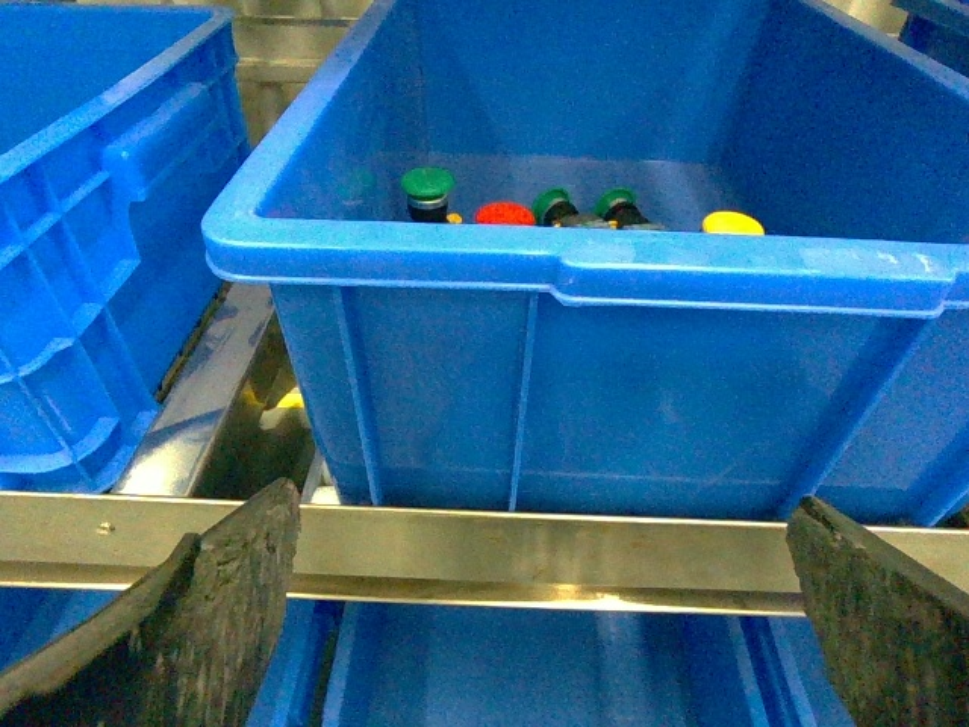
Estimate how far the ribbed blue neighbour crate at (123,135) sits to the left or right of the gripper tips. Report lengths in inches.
It's 7.8 inches left.
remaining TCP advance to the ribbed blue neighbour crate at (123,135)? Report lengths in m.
Looks like 0.256 meters.
